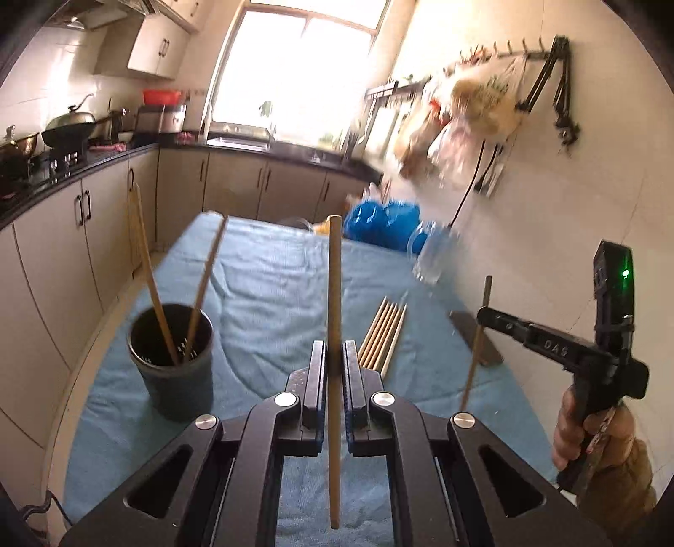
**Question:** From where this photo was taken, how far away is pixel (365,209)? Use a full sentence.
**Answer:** Pixel (365,209) is at a depth of 1.00 meters.

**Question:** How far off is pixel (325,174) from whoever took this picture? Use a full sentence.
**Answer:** Pixel (325,174) has a depth from the camera of 1.49 meters.

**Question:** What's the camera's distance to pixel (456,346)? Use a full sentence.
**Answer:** Pixel (456,346) is at a depth of 0.46 meters.

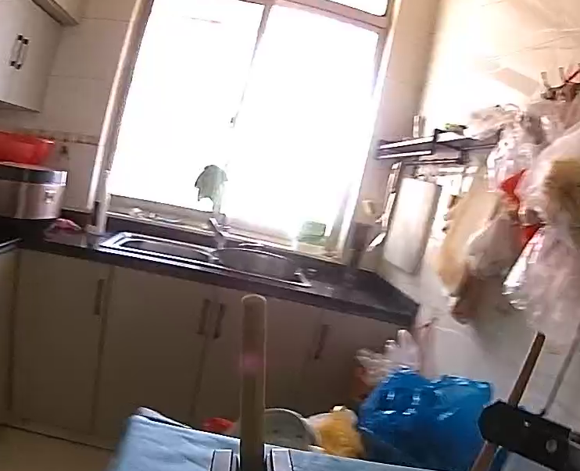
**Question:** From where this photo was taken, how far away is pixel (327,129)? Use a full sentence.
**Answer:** Pixel (327,129) is at a depth of 2.25 meters.

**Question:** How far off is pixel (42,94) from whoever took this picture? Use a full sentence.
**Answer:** Pixel (42,94) has a depth from the camera of 1.96 meters.

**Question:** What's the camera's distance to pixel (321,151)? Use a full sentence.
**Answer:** Pixel (321,151) is at a depth of 2.25 meters.

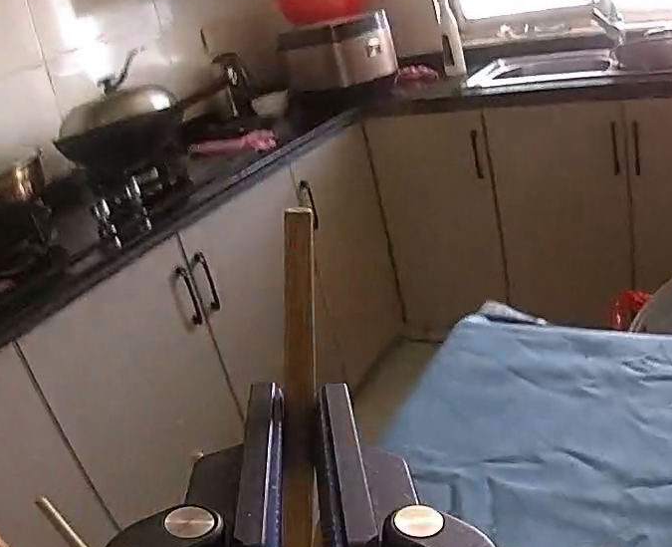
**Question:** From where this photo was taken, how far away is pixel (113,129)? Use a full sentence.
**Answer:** Pixel (113,129) is at a depth of 1.21 meters.

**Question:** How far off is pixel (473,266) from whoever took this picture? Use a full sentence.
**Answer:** Pixel (473,266) has a depth from the camera of 1.75 meters.

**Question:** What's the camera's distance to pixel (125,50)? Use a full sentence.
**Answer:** Pixel (125,50) is at a depth of 1.64 meters.

